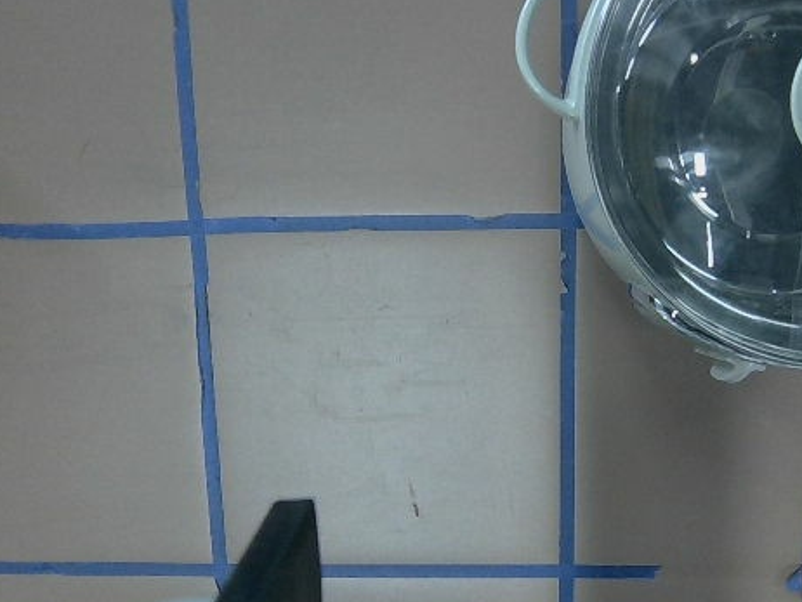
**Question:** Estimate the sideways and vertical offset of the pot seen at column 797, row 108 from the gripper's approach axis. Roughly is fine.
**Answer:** The gripper should go 11 cm to the right and 9 cm up.

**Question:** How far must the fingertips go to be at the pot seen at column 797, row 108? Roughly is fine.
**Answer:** 25 cm in a straight line.

